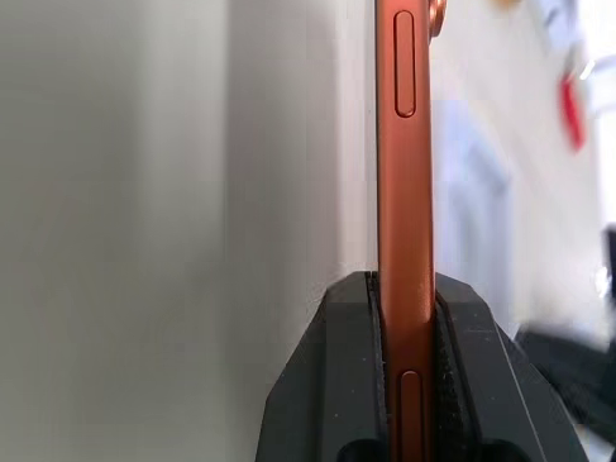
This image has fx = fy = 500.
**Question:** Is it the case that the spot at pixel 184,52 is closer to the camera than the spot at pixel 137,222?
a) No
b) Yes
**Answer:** a)

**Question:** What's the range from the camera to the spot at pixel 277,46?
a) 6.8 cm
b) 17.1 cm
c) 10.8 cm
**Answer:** b)

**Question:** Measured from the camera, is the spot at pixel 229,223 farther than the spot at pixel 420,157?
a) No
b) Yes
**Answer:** b)

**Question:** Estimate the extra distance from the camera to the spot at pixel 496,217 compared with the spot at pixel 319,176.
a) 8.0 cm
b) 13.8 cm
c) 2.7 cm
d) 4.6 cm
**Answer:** b)

